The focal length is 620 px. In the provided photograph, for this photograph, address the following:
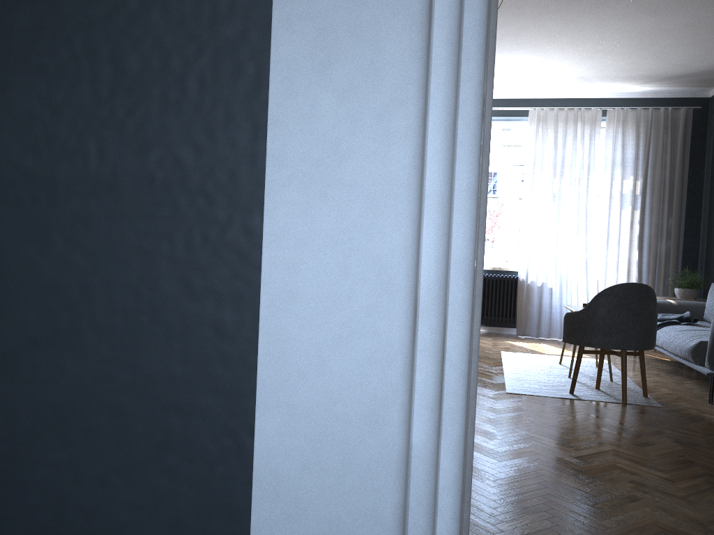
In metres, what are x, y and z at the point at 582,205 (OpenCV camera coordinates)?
(2.68, -0.86, 7.34)

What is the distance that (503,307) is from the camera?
307 inches

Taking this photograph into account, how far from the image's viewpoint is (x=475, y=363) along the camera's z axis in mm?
1255

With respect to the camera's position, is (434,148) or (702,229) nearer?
(434,148)

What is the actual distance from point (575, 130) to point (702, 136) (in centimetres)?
147

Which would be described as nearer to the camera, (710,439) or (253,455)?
(253,455)

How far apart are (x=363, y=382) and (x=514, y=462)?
2.70m

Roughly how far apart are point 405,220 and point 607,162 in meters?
7.74

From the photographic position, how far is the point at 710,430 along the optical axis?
352 centimetres

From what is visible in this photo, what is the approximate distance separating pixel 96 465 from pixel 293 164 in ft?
0.72

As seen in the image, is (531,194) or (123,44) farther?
(531,194)

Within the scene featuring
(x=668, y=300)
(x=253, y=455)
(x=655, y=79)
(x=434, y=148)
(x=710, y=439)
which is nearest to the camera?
(x=434, y=148)

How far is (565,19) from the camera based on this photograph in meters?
5.29

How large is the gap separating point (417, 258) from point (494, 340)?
7026 millimetres

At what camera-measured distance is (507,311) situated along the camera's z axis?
7637 mm

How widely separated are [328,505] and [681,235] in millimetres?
7877

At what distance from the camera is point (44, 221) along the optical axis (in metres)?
0.37

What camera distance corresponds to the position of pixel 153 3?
35 centimetres

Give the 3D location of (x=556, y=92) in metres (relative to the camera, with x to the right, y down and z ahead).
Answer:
(2.44, -2.25, 7.55)

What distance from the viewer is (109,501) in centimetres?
37

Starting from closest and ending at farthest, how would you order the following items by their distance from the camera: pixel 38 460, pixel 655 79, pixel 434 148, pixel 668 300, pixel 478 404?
pixel 434 148
pixel 38 460
pixel 478 404
pixel 668 300
pixel 655 79

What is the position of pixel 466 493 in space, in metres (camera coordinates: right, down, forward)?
(0.22, 0.44, 1.27)

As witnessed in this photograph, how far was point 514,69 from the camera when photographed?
22.0 ft
